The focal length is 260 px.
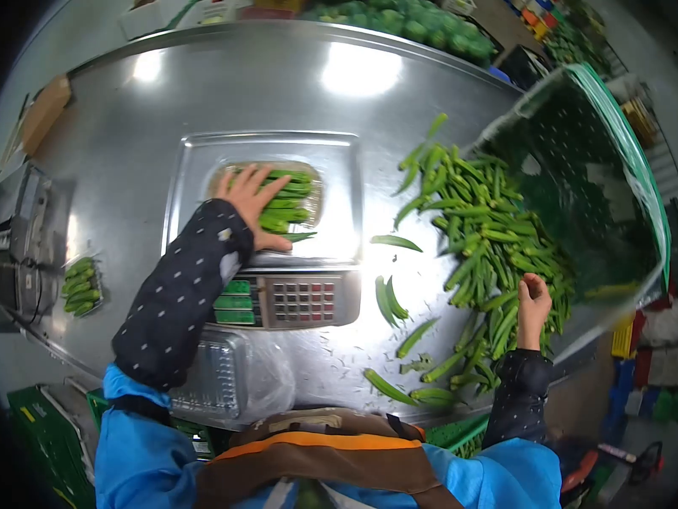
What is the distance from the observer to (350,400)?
1.561 ft

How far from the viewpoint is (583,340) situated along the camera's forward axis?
1.350 ft

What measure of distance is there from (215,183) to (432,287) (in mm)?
473

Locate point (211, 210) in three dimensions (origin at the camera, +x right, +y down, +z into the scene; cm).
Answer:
(-15.3, -5.0, 28.0)

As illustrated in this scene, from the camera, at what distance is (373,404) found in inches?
18.96

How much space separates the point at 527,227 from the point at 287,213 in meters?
0.63

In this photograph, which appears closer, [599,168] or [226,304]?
[226,304]

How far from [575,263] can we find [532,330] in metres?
0.58

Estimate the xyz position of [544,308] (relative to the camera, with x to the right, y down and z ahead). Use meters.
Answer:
(0.347, 0.097, 0.335)

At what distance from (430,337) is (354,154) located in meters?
0.40

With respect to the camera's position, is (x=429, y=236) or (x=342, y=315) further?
(x=429, y=236)

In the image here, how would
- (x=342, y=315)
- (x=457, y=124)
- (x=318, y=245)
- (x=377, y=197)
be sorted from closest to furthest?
(x=318, y=245) → (x=342, y=315) → (x=377, y=197) → (x=457, y=124)

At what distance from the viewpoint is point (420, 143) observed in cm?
59.1

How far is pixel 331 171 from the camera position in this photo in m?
0.43

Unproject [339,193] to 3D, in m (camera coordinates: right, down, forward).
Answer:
(0.000, -0.099, 0.418)

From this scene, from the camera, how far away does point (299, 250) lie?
1.310 feet

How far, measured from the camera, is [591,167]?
1.681 feet

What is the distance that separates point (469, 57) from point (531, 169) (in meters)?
1.27

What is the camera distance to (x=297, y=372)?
0.48m

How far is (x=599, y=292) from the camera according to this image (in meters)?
0.52

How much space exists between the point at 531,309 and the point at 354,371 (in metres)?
0.35

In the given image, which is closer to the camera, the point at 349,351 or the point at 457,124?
the point at 349,351

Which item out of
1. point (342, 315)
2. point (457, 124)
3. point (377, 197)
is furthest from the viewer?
point (457, 124)
